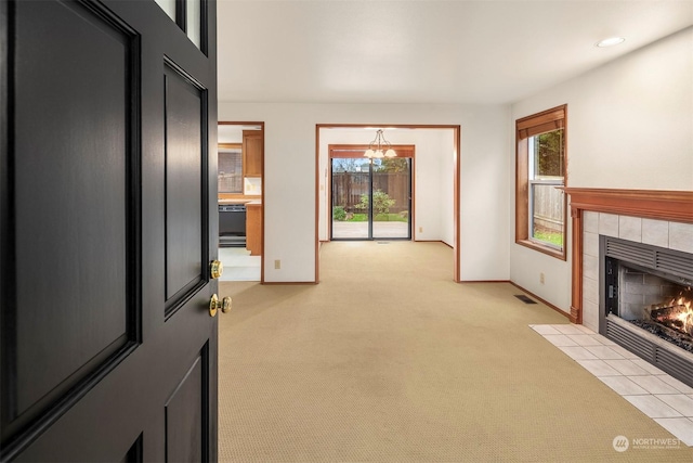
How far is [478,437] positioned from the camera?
214cm

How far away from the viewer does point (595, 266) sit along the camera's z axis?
147 inches

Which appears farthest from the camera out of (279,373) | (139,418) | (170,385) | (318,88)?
(318,88)

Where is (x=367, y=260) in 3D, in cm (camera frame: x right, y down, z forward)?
(36, 49, 729)

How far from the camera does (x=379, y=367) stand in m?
3.00

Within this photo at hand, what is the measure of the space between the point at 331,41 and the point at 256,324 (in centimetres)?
249

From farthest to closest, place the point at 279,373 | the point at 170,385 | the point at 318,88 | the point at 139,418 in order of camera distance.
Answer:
the point at 318,88 > the point at 279,373 > the point at 170,385 > the point at 139,418

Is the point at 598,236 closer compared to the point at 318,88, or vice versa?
the point at 598,236

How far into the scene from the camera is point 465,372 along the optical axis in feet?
9.54

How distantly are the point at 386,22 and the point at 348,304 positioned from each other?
9.40 feet

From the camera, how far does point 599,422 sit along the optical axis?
2279mm

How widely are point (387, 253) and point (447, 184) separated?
228cm

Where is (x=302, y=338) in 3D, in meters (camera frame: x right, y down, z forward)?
(-0.37, 0.89, 3.59)

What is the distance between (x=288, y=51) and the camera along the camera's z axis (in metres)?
3.32

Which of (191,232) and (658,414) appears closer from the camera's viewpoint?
(191,232)

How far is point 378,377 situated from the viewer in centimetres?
283

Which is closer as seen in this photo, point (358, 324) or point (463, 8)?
point (463, 8)

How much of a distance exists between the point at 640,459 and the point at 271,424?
5.82 feet

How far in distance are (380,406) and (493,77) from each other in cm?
318

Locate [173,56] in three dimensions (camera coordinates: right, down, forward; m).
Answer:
(-0.39, -0.39, 0.97)

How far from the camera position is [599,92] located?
3.66 m

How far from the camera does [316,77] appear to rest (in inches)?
161

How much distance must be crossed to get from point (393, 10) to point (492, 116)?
10.9 feet
